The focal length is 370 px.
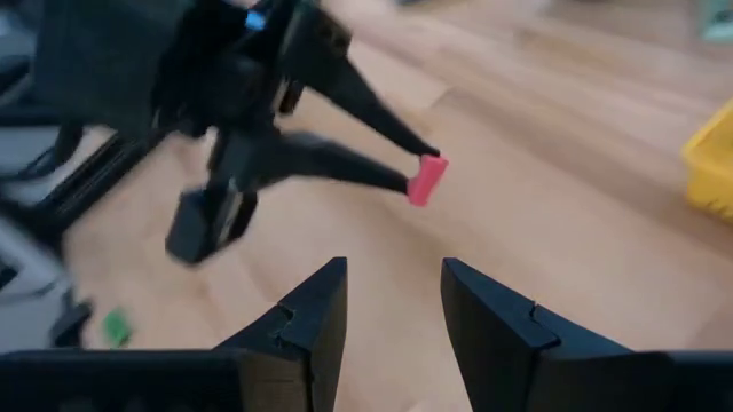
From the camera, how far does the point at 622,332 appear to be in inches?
9.10

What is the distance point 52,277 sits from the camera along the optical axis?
0.448m

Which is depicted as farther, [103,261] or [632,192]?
[103,261]

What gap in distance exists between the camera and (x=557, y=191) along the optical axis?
11.37 inches

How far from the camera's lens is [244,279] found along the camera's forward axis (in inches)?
14.33

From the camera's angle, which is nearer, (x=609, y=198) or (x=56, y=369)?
(x=56, y=369)

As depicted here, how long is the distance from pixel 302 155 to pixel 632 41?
0.329 meters

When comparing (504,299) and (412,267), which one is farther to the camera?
(412,267)

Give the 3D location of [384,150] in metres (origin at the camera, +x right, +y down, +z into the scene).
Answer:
(0.019, -0.058, 0.373)

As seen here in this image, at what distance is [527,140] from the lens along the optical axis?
12.54 inches

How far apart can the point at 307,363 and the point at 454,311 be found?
0.050 metres

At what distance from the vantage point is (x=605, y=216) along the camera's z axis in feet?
0.876

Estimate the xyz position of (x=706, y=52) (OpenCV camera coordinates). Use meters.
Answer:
(0.271, -0.125, 0.295)

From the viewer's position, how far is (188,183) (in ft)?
1.544

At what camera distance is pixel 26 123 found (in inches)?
18.27

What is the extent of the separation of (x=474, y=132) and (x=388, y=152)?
0.274ft

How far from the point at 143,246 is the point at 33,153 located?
0.325 m

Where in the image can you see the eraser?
[426, 181]
